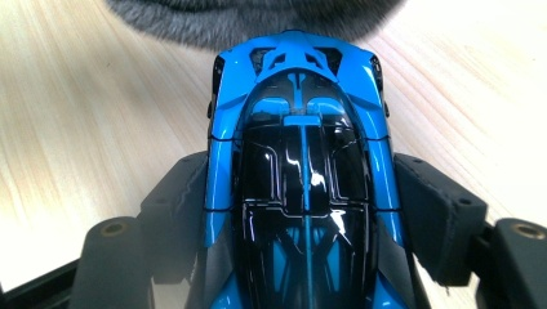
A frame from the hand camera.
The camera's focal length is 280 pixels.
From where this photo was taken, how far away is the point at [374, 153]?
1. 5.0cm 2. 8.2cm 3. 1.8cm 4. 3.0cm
2. 8.2cm
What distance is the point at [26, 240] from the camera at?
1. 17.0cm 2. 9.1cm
1. 17.0cm
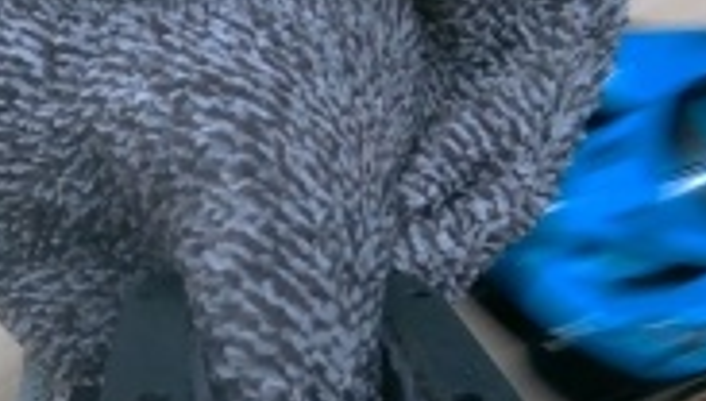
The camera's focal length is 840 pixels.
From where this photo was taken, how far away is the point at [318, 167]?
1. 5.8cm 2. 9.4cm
2. 9.4cm
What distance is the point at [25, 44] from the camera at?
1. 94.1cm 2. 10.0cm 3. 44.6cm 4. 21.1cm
2. 10.0cm
